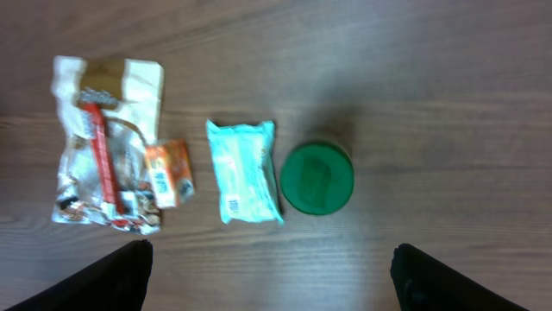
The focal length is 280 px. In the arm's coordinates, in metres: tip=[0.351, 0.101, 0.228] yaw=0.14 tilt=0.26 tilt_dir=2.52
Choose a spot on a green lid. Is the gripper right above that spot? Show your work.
Green lid: at (316, 175)
Going straight down, the gripper lands at: (307, 152)
Offset right in the image ≈ 0.009 m
Offset up in the image ≈ -0.019 m
Image right, in the arm's axes = (cos(yaw), sin(yaw)) = (cos(0.14), sin(0.14)) = (0.990, 0.140)
Image up, in the arm's axes = (-sin(yaw), cos(yaw)) = (-0.140, 0.990)
Move = offset right × image right + offset up × image up = 0.009 × (0.990, 0.140) + (-0.019) × (-0.140, 0.990) = (0.012, -0.018) m
Target = tip + move = (0.351, 0.101) + (0.012, -0.018) = (0.363, 0.083) m
Distance to move = √(0.012² + (-0.018)²) = 0.022 m
Lined up (within 0.02 m)? 0.022 ≥ 0.02, so no
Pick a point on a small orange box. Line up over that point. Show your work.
Small orange box: at (167, 162)
Going straight down, the gripper lands at: (307, 152)
Offset right in the image ≈ -0.159 m
Offset up in the image ≈ -0.031 m
Image right, in the arm's axes = (cos(yaw), sin(yaw)) = (cos(0.14), sin(0.14)) = (0.990, 0.140)
Image up, in the arm's axes = (-sin(yaw), cos(yaw)) = (-0.140, 0.990)
Move = offset right × image right + offset up × image up = -0.159 × (0.990, 0.140) + (-0.031) × (-0.140, 0.990) = (-0.153, -0.053) m
Target = tip + move = (0.351, 0.101) + (-0.153, -0.053) = (0.198, 0.048) m
Distance to move = √((-0.153)² + (-0.053)²) = 0.162 m
Already lined up (within 0.02 m)? 0.162 ≥ 0.02, so no
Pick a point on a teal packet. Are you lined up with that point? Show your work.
Teal packet: at (240, 142)
Going straight down, the gripper lands at: (307, 152)
Offset right in the image ≈ -0.079 m
Offset up in the image ≈ -0.008 m, ignoring height (the point only appears above the landing spot because of the viewpoint)
Image right, in the arm's axes = (cos(yaw), sin(yaw)) = (cos(0.14), sin(0.14)) = (0.990, 0.140)
Image up, in the arm's axes = (-sin(yaw), cos(yaw)) = (-0.140, 0.990)
Move = offset right × image right + offset up × image up = -0.079 × (0.990, 0.140) + (-0.008) × (-0.140, 0.990) = (-0.077, -0.019) m
Target = tip + move = (0.351, 0.101) + (-0.077, -0.019) = (0.274, 0.082) m
Distance to move = √((-0.077)² + (-0.019)²) = 0.079 m
Lined up (within 0.02 m)? 0.079 ≥ 0.02, so no
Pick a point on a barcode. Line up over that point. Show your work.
Barcode: at (159, 178)
Going straight down, the gripper lands at: (307, 152)
Offset right in the image ≈ -0.166 m
Offset up in the image ≈ -0.047 m
Image right, in the arm's axes = (cos(yaw), sin(yaw)) = (cos(0.14), sin(0.14)) = (0.990, 0.140)
Image up, in the arm's axes = (-sin(yaw), cos(yaw)) = (-0.140, 0.990)
Move = offset right × image right + offset up × image up = -0.166 × (0.990, 0.140) + (-0.047) × (-0.140, 0.990) = (-0.158, -0.070) m
Target = tip + move = (0.351, 0.101) + (-0.158, -0.070) = (0.193, 0.031) m
Distance to move = √((-0.158)² + (-0.070)²) = 0.173 m
Already lined up (within 0.02 m)? 0.173 ≥ 0.02, so no
